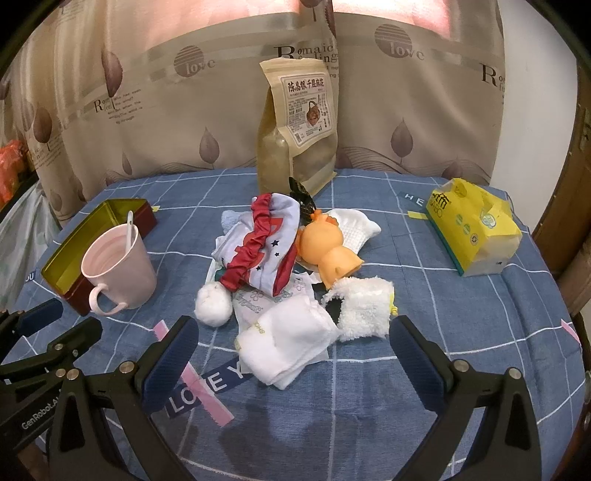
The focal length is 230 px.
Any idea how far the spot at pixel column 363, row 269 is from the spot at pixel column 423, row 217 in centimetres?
Best guess: 18.0 cm.

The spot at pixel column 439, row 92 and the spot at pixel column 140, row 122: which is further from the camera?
The spot at pixel column 140, row 122 sits farther back.

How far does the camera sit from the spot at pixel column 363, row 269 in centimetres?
27.4 cm, roughly.

